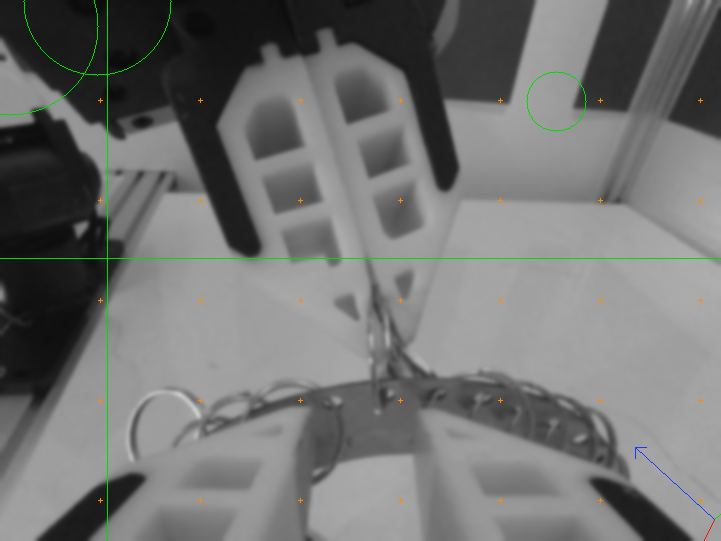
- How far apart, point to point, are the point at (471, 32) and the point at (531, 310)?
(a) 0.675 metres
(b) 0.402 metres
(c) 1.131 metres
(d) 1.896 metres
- b
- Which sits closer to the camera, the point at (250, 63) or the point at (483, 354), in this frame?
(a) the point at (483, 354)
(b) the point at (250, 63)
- b
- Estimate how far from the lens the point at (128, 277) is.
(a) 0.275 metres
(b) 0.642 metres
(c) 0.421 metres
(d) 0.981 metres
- c
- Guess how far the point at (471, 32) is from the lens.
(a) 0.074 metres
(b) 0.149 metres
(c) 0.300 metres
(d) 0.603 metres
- d
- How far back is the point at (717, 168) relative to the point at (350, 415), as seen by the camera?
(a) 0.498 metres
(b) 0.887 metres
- a
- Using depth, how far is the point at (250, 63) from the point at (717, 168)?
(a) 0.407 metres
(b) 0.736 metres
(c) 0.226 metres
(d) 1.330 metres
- b
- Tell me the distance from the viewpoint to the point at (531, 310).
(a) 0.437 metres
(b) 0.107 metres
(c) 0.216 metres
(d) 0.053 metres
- a
